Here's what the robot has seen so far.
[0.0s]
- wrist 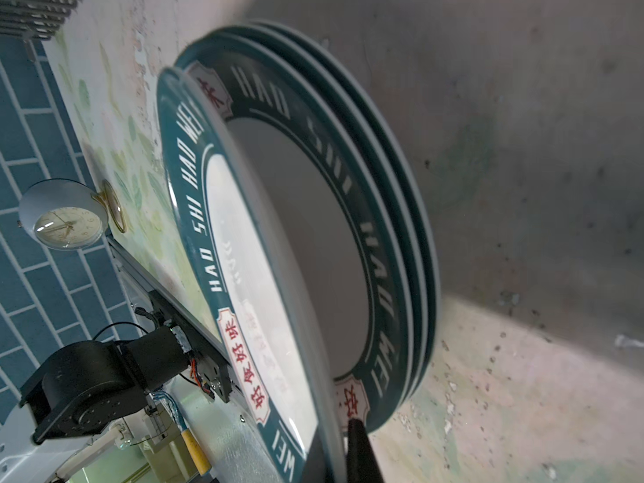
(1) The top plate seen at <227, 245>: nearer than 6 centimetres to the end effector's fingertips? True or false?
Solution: false
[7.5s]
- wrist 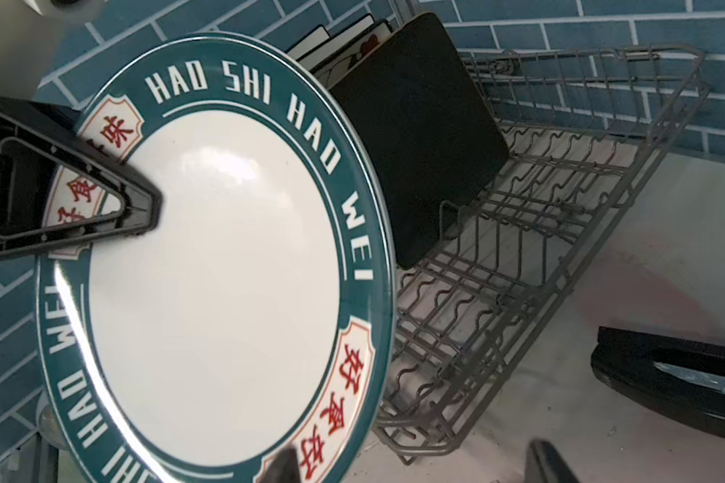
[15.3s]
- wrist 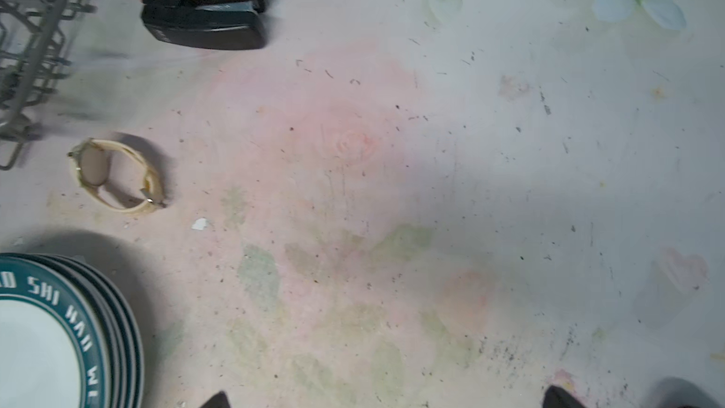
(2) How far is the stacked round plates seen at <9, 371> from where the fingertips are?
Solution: approximately 30.5 centimetres
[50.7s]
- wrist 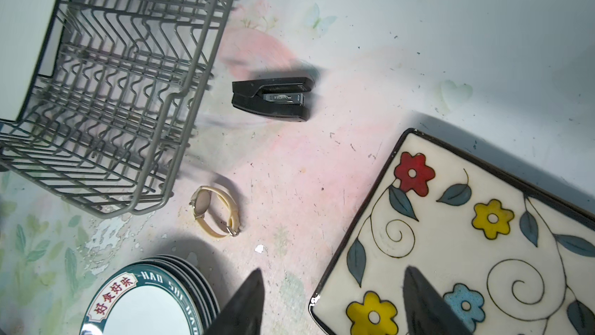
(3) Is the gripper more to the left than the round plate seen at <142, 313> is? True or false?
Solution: false
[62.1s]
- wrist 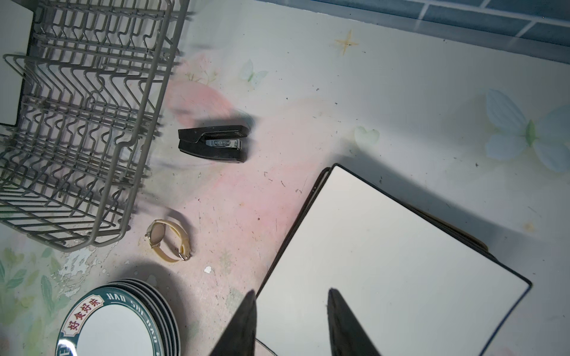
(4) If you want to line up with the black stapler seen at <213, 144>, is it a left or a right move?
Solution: left
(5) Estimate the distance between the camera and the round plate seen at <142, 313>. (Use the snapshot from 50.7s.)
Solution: approximately 29.4 centimetres
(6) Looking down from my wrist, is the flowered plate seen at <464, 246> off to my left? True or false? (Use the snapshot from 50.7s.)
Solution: false
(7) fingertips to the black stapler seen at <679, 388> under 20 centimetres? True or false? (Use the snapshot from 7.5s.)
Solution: false
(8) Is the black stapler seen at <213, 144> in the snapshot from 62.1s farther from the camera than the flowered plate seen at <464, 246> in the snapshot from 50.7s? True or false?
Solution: true
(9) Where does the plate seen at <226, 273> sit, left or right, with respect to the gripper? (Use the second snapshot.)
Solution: left
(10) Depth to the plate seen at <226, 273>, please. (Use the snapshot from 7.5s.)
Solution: approximately 20.1 centimetres
